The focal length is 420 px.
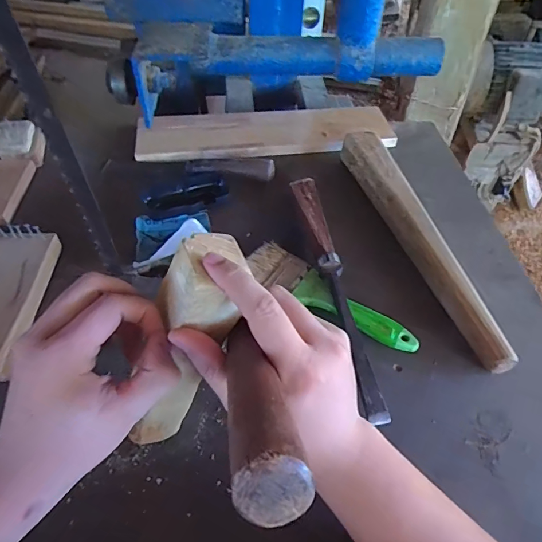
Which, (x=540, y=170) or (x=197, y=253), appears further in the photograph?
(x=540, y=170)

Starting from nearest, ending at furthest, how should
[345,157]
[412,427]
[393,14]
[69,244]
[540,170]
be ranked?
[412,427] → [345,157] → [69,244] → [540,170] → [393,14]

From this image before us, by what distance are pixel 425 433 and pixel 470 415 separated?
50mm

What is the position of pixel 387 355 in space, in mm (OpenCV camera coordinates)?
(111, 81, 399)

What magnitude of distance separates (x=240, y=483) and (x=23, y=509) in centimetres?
16.0

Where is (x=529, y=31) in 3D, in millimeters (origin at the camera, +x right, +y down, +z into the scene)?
(823, -763, 1332)

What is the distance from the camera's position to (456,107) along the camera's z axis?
3.631ft

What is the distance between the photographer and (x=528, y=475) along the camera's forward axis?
13.40 inches

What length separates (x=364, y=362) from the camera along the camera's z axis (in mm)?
383

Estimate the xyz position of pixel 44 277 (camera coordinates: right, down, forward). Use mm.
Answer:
(-237, 7, 438)

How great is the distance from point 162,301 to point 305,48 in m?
0.21

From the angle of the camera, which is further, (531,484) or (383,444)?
(531,484)

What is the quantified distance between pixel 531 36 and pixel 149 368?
1.62 metres

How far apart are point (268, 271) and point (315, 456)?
9.26 inches

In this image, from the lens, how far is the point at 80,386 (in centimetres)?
23.1

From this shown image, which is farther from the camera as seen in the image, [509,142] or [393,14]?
[393,14]

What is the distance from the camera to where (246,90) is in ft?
2.44

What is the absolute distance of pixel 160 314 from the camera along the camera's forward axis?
0.27 meters

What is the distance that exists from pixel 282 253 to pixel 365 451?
25.2 centimetres

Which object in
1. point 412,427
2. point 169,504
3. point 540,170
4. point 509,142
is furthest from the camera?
point 540,170

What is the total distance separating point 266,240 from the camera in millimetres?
490

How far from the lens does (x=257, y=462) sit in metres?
0.15

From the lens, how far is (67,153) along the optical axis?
12.85 inches
